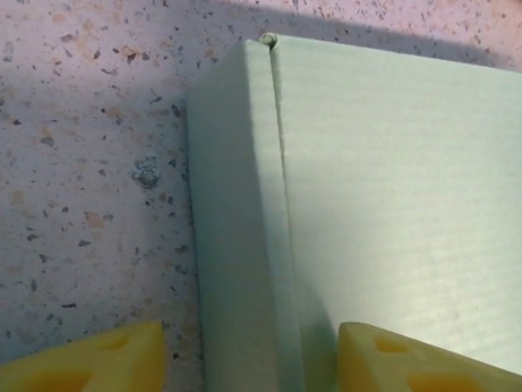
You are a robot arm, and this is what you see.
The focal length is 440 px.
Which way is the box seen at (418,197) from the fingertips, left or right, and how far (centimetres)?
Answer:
My estimate is 4.2 cm to the right.
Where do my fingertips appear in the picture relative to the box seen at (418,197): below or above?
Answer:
In the picture, the fingertips are below the box seen at (418,197).
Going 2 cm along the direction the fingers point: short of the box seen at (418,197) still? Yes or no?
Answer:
yes
